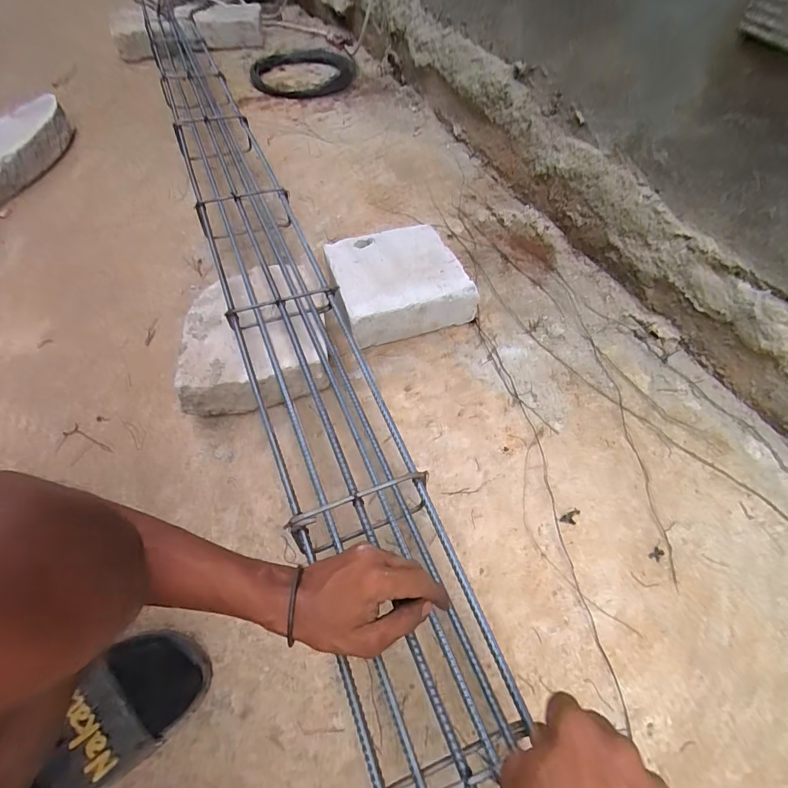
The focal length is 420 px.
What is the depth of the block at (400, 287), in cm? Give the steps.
Edges: (345, 316), (475, 284)
Physical size ≈ 23.0 cm
Size in the image = √((475 - 345)² + (316 - 284)²) = 134 px
Distance = focal length × physical size / size in the image = 420 × 23.0 / 134 = 72.1 cm
